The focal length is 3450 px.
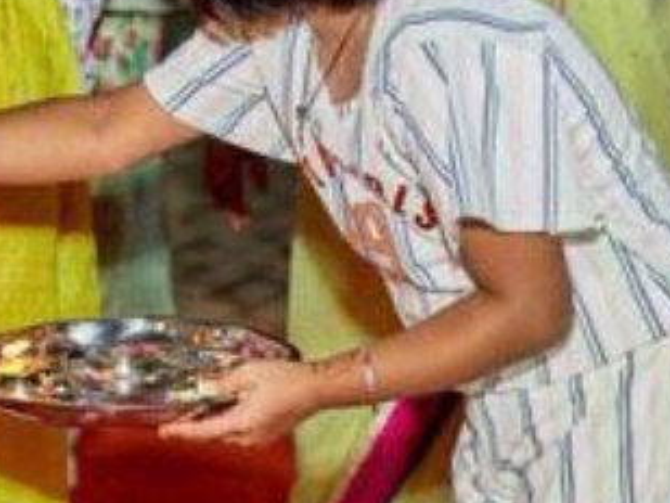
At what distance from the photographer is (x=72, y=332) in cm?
362

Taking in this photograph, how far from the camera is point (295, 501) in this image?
159 inches

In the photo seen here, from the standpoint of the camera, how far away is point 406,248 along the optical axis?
318cm

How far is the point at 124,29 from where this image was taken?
14.9 ft

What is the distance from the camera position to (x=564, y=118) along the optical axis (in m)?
3.03

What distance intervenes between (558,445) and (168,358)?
0.59m

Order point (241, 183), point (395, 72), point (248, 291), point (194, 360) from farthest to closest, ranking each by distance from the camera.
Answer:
point (248, 291)
point (241, 183)
point (194, 360)
point (395, 72)

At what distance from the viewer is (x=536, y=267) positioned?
3.00 meters

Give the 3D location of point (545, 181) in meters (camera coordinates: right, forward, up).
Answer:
(0.18, 2.99, 0.06)

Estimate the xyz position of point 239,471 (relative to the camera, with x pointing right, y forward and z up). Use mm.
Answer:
(-136, 4954, -315)

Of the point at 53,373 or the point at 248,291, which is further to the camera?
the point at 248,291

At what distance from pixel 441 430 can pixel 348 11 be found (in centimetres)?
85

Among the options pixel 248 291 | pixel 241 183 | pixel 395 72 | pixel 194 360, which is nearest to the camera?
pixel 395 72

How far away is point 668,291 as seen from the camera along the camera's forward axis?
316cm

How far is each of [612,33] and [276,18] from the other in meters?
0.98

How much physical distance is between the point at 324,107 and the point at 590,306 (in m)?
0.31

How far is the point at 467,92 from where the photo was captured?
3005 millimetres

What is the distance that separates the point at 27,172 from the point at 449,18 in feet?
2.22

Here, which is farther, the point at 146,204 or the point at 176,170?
the point at 176,170

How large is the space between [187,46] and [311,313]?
58 centimetres

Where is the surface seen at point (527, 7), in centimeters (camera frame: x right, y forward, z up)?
(17, 309, 22)

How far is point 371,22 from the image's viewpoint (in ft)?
10.3

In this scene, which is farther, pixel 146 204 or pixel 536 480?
pixel 146 204
